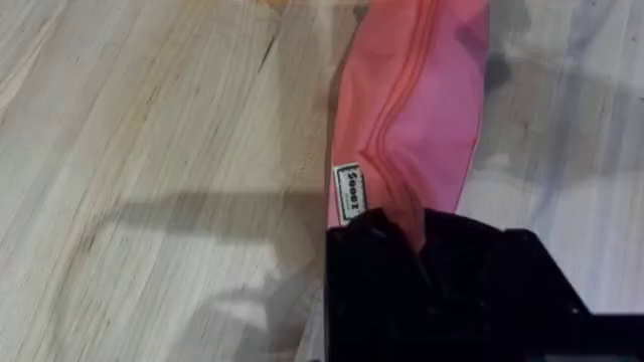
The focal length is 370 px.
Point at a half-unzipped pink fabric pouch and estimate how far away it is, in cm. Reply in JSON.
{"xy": [413, 86], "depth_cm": 18.8}
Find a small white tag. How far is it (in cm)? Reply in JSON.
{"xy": [349, 179], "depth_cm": 19.9}
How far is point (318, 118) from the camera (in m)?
0.27
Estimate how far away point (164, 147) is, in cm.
24.7
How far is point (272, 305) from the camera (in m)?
0.24
